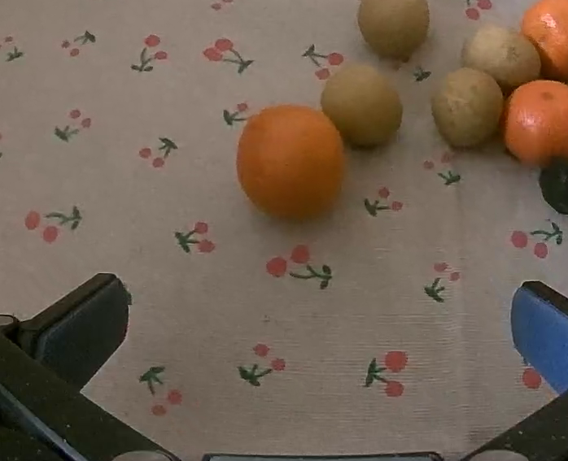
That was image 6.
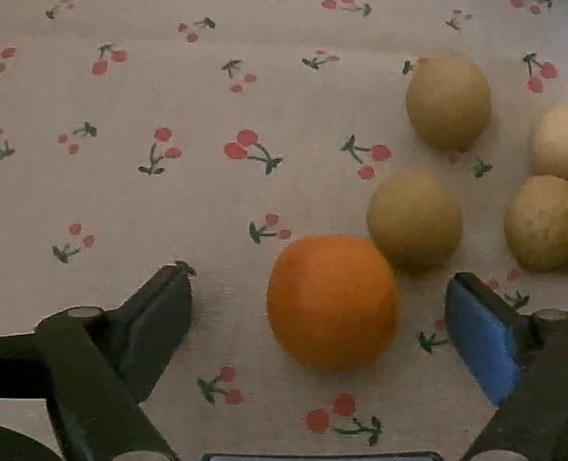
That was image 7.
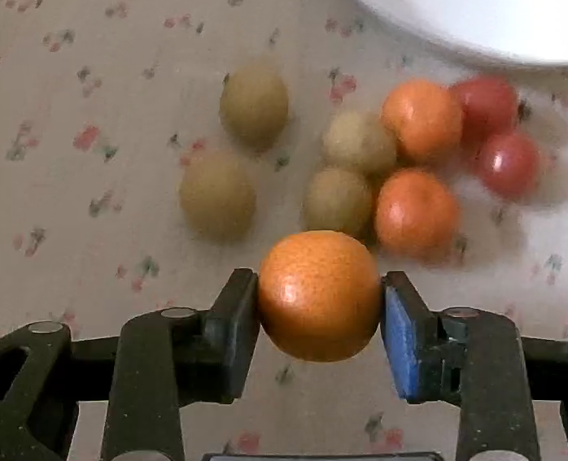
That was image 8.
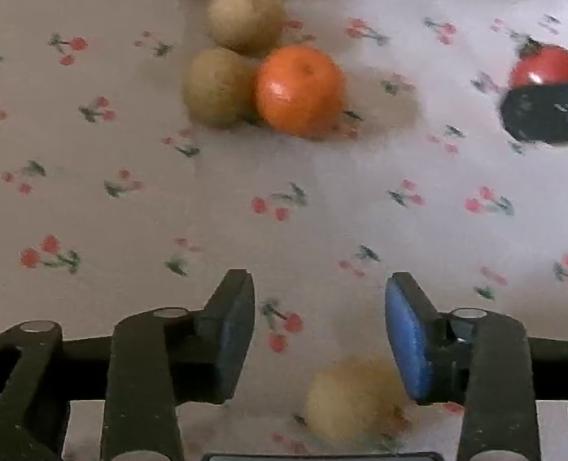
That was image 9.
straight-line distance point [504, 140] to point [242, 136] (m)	0.109
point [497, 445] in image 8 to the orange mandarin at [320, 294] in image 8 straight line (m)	0.076
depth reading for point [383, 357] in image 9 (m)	0.200
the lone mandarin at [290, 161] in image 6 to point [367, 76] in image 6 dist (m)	0.046
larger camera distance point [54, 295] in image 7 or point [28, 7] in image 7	point [28, 7] in image 7
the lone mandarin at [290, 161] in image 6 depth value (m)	0.176
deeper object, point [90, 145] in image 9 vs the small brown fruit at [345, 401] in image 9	point [90, 145] in image 9
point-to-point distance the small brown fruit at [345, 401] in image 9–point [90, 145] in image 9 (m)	0.123
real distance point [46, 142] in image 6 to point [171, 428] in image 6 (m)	0.109
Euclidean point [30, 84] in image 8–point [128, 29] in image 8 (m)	0.055
